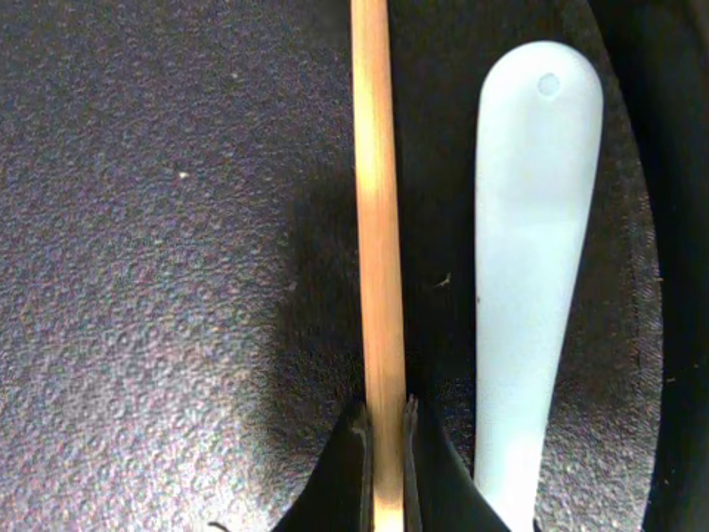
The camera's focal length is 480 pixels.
the white spoon at pixel (x=528, y=253) depth from viewpoint = 8.5cm
depth at the thin wooden chopstick at pixel (x=375, y=222) = 8.7cm
depth reading for pixel (x=693, y=287) = 8.5cm
est. distance the thin wooden chopstick at pixel (x=375, y=222) to pixel (x=152, y=86) = 5.2cm
range to pixel (x=507, y=107) = 8.2cm
pixel (x=566, y=87) depth (from camera) = 8.0cm
pixel (x=152, y=86) distance from lens = 9.6cm
